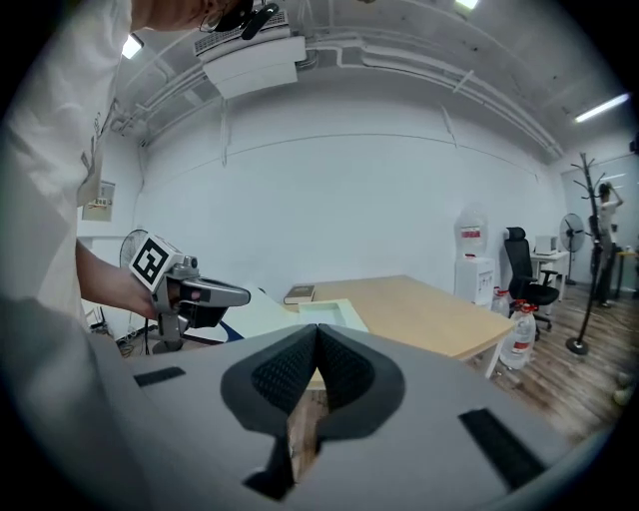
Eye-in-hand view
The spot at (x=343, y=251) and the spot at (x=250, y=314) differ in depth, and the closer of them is the spot at (x=250, y=314).
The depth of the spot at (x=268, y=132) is 1.30 m.
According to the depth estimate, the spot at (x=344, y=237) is 1.31 m from the camera.
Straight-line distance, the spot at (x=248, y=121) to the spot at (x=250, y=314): 1.98 m.
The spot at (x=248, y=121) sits 1.30 m from the camera.
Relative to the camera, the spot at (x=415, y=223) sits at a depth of 1.28 m.
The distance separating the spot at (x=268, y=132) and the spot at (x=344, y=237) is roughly 1.36 m.
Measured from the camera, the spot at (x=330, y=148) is 1.28 m away.
